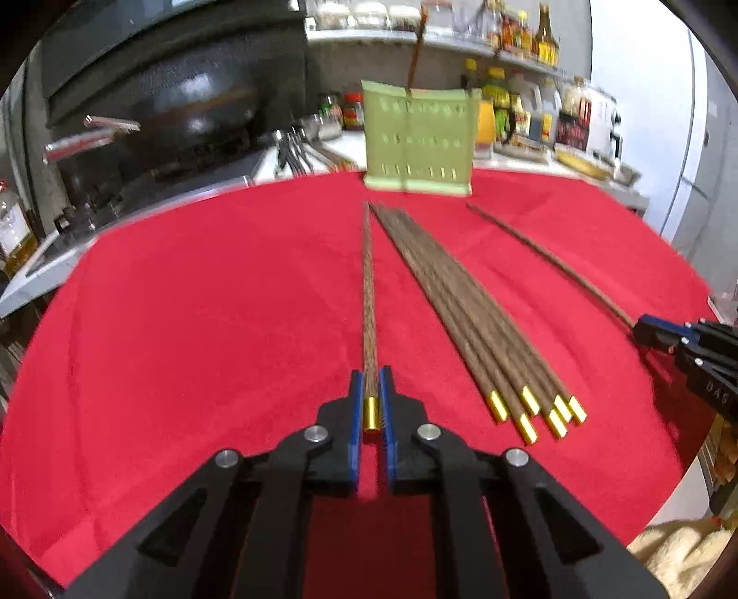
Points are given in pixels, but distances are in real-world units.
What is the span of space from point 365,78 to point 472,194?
0.59 meters

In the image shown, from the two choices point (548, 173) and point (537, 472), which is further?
point (548, 173)

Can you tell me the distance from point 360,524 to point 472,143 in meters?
0.37

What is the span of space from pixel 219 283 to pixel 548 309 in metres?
0.26

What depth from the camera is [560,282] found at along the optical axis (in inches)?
8.04

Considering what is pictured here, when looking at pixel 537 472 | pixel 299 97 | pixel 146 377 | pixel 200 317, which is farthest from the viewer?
pixel 299 97

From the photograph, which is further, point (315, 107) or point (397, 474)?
point (315, 107)

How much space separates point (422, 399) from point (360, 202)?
237 millimetres

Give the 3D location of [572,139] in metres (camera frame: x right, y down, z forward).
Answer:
(0.624, -0.524, 0.580)

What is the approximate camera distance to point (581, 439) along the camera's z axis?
0.11 m

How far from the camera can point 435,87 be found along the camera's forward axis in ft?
2.09

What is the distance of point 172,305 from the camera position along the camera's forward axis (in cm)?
19.1

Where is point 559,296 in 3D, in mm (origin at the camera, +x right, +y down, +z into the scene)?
(154, -12, 192)

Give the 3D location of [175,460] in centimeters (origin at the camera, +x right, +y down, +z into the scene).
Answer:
(-10.2, 8.0, 11.0)

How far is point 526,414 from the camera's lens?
12.4 centimetres

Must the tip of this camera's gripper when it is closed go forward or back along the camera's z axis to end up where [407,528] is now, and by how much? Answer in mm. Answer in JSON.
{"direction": "back", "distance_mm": 37}

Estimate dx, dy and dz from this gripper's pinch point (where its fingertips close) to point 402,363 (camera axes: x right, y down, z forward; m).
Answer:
(0.019, -0.005, 0.025)

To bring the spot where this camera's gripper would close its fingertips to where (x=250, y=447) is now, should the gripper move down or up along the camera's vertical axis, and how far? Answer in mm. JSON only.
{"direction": "down", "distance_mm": 33}

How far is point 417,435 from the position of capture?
2.99 inches

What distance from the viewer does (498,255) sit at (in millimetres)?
228

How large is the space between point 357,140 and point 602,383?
65.9cm

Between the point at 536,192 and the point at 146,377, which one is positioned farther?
the point at 536,192

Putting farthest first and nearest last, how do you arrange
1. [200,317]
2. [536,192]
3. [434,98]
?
[536,192]
[434,98]
[200,317]

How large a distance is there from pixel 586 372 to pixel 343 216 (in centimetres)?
25.5

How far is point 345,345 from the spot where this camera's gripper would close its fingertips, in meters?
0.04

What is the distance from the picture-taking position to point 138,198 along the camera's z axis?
16.27 inches

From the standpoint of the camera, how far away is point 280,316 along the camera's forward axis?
0.595 ft
